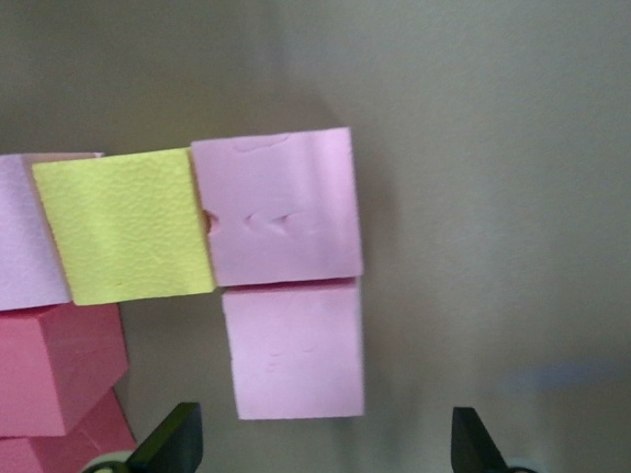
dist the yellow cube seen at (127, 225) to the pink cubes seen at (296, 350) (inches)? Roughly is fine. 3 inches
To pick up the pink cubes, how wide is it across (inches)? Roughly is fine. 2 inches
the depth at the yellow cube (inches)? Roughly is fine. 7 inches
